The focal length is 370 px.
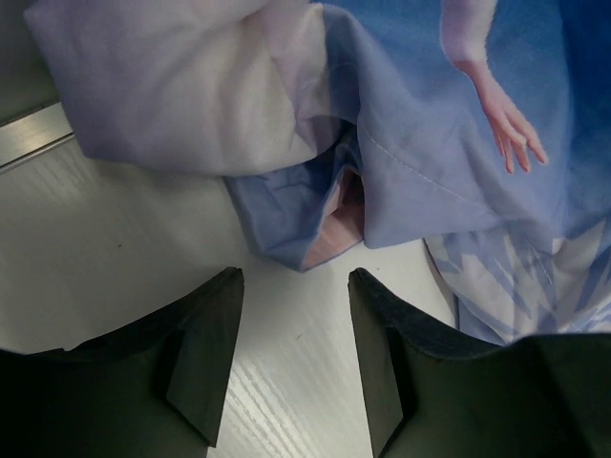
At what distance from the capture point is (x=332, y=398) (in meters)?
0.170

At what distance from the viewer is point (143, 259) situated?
132 mm

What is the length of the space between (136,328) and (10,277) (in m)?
0.058

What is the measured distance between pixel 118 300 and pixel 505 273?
162 mm

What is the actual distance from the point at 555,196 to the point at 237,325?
13.1cm

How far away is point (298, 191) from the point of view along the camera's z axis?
14.0cm

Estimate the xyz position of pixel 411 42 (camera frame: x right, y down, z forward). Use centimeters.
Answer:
(3.1, -5.7, 11.0)

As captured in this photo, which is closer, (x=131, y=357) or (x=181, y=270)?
(x=131, y=357)

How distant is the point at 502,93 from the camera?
0.121 metres

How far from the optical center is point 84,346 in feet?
0.247

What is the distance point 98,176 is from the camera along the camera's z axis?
0.124 metres

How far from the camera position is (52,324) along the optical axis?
118 millimetres

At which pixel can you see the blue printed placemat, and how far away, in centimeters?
(430, 114), 11.0 centimeters

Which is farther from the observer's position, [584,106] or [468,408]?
[584,106]

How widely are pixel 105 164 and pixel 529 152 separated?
14.6 centimetres

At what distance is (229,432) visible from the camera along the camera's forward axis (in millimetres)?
147

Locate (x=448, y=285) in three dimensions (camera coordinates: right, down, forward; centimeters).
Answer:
(7.1, 2.6, 19.0)

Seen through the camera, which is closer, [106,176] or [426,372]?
[426,372]
